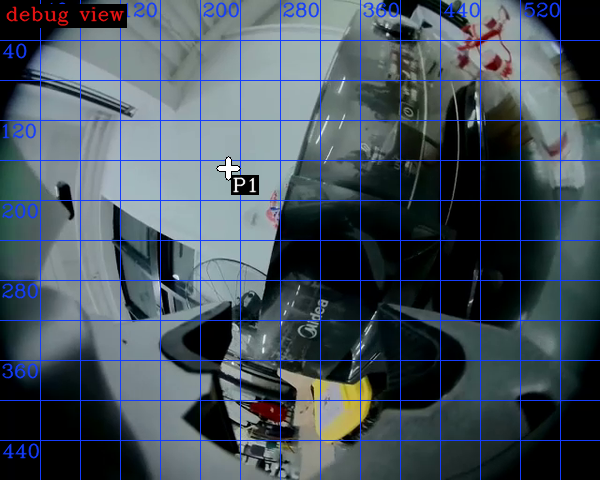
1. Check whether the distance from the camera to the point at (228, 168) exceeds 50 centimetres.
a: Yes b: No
a
